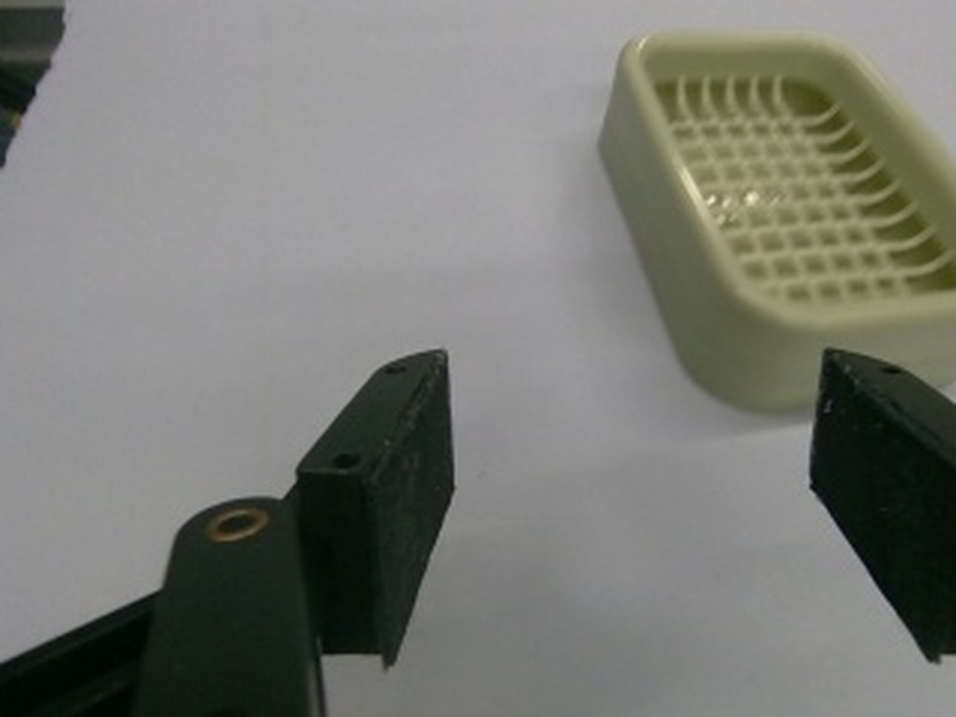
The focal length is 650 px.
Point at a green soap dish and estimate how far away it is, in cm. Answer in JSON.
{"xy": [823, 234], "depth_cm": 18.4}
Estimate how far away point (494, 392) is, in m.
0.160
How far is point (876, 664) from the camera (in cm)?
13.1
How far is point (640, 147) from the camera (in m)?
0.185
